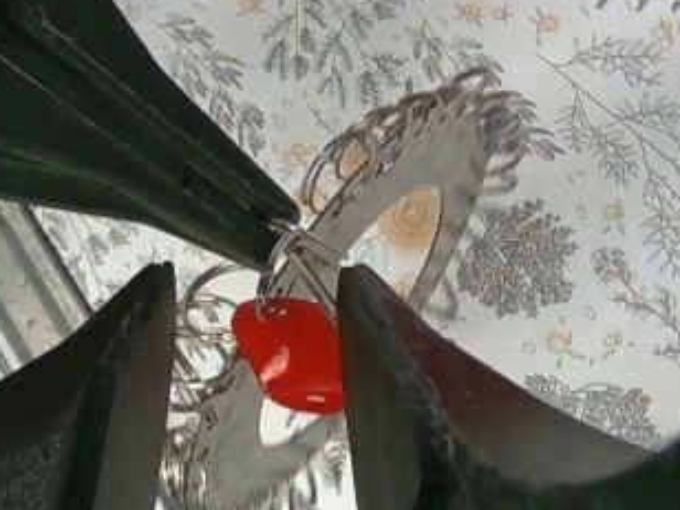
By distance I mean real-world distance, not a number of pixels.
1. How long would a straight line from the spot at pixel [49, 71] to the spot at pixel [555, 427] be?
0.098 meters.
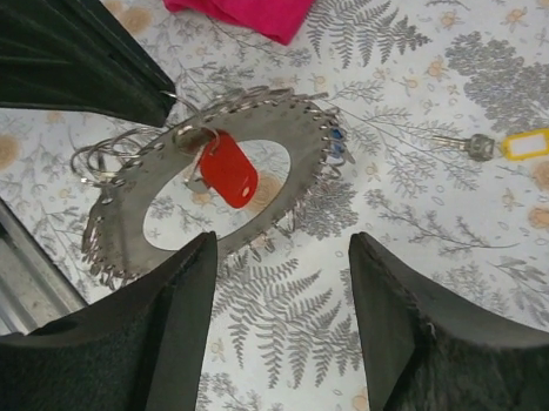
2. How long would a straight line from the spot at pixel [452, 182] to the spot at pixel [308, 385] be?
0.208 meters.
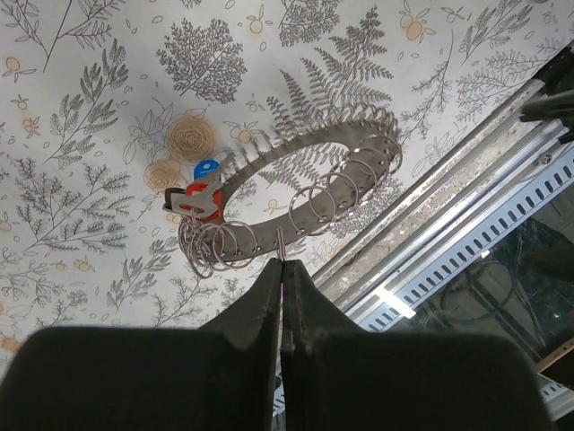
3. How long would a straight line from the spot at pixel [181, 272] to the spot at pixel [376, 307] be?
0.223 meters.
